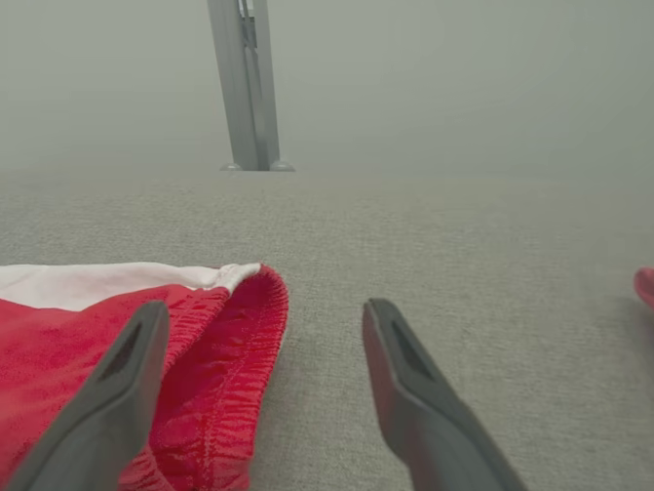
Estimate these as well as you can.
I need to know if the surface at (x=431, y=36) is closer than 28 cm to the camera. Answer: No
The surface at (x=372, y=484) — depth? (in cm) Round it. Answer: That's 17 cm.
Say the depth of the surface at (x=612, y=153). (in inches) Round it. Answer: Maybe 24 in.
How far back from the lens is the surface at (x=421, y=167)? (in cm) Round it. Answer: I'd say 65 cm.
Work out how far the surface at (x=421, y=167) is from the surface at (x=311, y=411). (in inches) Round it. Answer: roughly 20 in
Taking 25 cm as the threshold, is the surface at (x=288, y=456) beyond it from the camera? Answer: No
